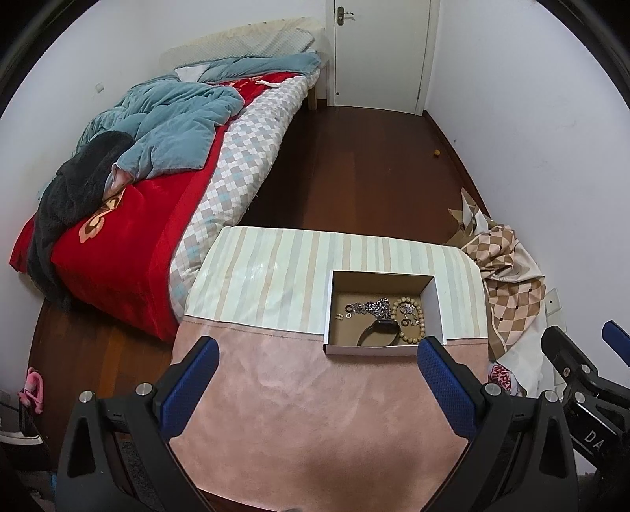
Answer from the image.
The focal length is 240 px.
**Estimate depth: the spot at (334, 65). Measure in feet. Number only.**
5.2

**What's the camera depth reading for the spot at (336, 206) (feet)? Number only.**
3.9

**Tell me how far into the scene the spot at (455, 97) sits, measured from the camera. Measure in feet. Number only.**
3.9

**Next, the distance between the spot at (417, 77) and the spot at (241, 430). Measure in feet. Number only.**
8.4

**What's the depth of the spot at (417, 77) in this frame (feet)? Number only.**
5.1

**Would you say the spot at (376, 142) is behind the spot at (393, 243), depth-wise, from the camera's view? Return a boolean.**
True

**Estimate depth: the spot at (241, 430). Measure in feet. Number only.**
1.0

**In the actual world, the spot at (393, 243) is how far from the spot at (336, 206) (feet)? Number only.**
2.4

